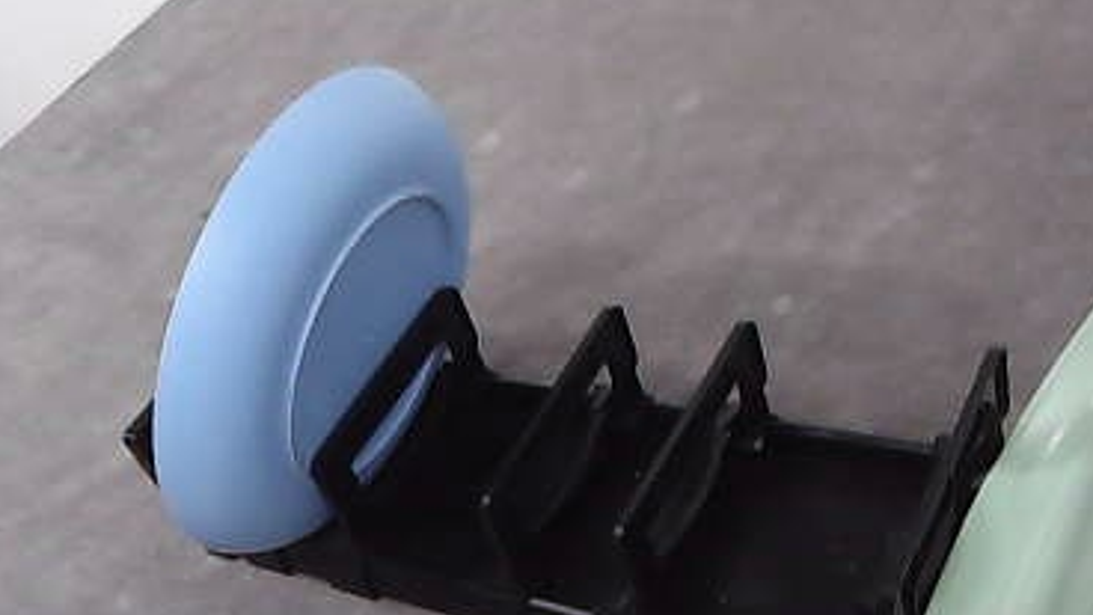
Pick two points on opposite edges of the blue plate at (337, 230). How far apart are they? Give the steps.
Physical size ≈ 18.2 cm
Edges: (180, 523), (422, 93)
Apparent size = √((422 - 180)² + (523 - 93)²) = 493 px
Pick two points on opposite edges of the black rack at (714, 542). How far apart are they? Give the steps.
Physical size ≈ 22.4 cm
Edges: (369, 382), (945, 549)
Apparent size = √((945 - 369)² + (549 - 382)²) = 600 px
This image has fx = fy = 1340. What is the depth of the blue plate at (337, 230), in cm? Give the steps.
Depth = focal length × physical size / apparent size = 1340 × 18.2 / 493 = 49.5 cm
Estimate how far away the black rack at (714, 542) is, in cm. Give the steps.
Depth = focal length × physical size / apparent size = 1340 × 22.4 / 600 = 50.0 cm
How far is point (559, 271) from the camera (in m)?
0.659
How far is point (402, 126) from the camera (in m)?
0.488
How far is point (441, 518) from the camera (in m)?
0.552
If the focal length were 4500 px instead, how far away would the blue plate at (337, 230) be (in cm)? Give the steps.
Depth = focal length × physical size / apparent size = 4500 × 18.2 / 493 = 166.1 cm
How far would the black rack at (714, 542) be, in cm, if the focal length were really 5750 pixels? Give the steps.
Depth = focal length × physical size / apparent size = 5750 × 22.4 / 600 = 214.7 cm
